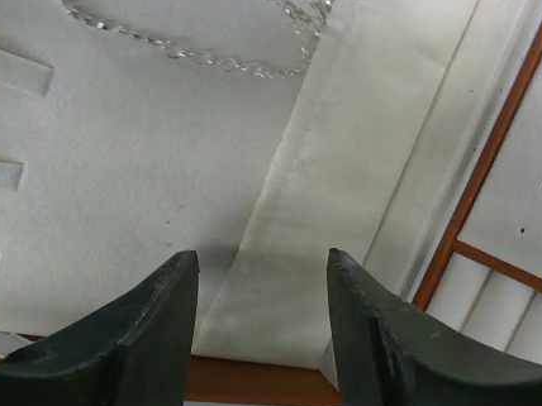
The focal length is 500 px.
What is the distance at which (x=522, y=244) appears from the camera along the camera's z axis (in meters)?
0.144

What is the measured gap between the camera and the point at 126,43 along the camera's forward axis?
0.413 ft

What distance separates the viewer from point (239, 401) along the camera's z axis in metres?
0.157

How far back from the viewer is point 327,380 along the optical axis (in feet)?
0.609

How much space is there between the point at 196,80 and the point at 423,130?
0.266ft

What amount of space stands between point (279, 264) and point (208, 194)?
36mm

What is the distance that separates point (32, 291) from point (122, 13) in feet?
0.260

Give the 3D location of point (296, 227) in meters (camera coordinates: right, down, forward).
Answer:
(0.008, 0.008, 0.164)

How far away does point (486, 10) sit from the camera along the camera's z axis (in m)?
0.162

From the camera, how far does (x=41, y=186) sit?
0.128 metres

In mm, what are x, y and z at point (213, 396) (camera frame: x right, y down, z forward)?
(-18, 60, 153)

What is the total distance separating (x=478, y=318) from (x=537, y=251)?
1.05 inches

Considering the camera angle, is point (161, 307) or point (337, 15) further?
point (337, 15)

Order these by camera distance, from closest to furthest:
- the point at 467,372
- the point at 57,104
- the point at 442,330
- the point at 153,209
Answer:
the point at 467,372
the point at 442,330
the point at 57,104
the point at 153,209

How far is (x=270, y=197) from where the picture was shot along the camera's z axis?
6.18 inches

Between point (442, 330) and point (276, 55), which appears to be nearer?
point (442, 330)

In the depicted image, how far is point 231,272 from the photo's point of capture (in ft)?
0.527

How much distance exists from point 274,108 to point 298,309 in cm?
7.2

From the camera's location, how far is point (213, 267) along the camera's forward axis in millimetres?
158

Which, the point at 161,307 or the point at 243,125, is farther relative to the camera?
the point at 243,125

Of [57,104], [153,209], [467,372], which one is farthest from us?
[153,209]

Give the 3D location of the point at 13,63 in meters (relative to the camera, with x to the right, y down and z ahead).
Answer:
(-0.062, -0.033, 0.115)

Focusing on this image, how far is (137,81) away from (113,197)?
3.3 cm
